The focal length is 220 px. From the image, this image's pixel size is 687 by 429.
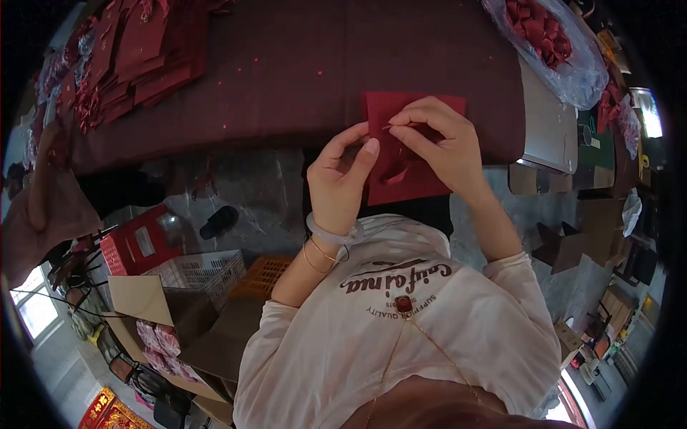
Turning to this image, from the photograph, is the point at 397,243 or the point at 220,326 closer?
the point at 397,243

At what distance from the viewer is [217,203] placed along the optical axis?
1.110 metres

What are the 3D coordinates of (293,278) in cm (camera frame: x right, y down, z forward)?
(-6.0, 8.3, 29.4)

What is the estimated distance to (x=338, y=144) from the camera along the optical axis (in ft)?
0.703

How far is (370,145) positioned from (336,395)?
0.240 m

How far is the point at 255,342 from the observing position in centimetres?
23.2

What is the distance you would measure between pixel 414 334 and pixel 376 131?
0.212m

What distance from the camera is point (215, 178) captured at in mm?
1066

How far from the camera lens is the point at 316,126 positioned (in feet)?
0.862

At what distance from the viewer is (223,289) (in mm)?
924

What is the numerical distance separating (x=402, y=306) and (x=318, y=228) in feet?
0.434

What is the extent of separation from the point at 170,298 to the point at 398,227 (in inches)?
36.86

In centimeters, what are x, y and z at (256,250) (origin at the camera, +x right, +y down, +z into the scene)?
(-46.8, 18.4, 121.1)

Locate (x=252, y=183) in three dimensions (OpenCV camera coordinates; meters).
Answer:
(-0.434, -0.181, 1.056)

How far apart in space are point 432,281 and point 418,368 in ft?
0.394

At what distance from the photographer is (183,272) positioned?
125.4cm

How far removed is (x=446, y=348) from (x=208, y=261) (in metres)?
1.425

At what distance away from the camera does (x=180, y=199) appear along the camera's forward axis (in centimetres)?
112.7

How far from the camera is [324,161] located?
21.7cm
